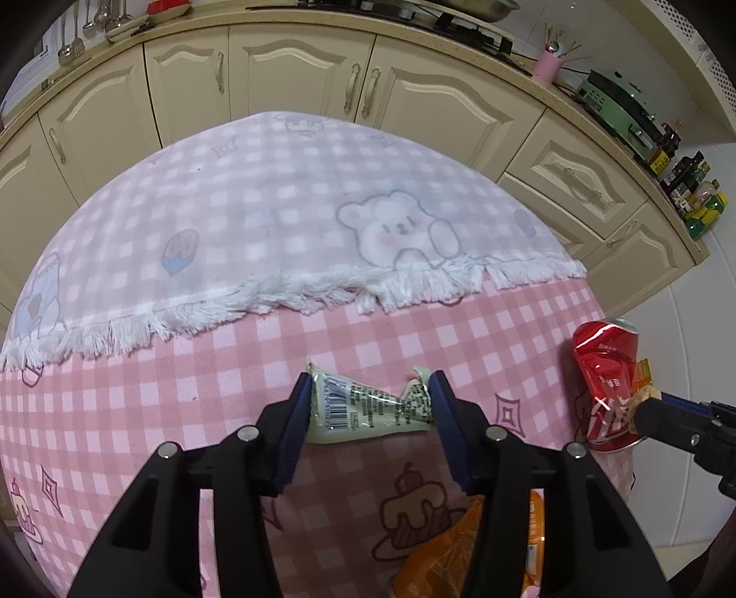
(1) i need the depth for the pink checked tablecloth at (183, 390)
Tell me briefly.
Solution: I'd estimate 11.5 cm.
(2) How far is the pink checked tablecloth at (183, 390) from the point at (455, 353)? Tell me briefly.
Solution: About 14.8 cm apart.
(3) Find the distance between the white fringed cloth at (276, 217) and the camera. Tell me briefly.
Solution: The depth is 16.9 cm.
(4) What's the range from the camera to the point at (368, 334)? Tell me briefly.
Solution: Looks like 15.0 cm.
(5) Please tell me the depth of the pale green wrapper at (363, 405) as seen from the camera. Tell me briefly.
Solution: Depth: 12.5 cm.
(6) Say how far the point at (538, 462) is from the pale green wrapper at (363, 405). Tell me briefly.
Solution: Just about 8.1 cm.
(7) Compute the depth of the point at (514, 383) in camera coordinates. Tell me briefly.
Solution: Depth: 15.6 cm.
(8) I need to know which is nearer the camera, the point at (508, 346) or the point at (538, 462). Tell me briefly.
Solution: The point at (538, 462) is closest.
